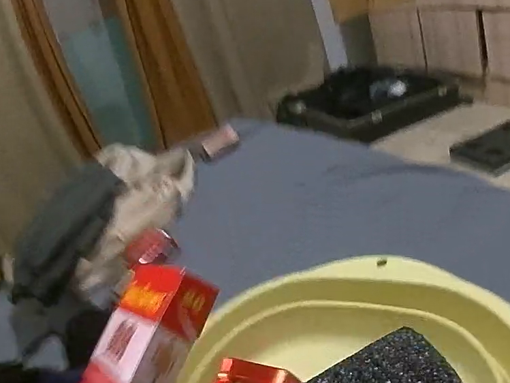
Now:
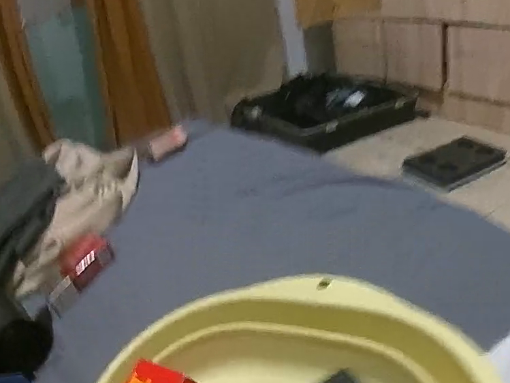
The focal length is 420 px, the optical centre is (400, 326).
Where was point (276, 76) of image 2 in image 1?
[318, 71]
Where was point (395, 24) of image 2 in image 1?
[430, 13]
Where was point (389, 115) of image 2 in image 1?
[433, 103]
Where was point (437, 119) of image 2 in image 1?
[481, 105]
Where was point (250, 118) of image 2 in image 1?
[294, 113]
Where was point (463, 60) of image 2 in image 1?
[501, 45]
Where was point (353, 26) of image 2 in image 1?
[389, 18]
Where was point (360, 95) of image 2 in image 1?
[402, 84]
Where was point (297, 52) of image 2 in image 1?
[336, 46]
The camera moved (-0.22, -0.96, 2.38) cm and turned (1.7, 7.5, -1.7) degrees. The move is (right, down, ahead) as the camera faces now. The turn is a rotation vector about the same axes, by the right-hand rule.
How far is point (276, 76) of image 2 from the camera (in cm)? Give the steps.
Same point in image 1: (318, 71)
Lens distortion: too large to triangulate
Estimated depth ≈ 162.9 cm
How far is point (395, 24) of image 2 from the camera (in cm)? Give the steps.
Same point in image 1: (430, 13)
Lens distortion: too large to triangulate
Estimated depth ≈ 143.4 cm
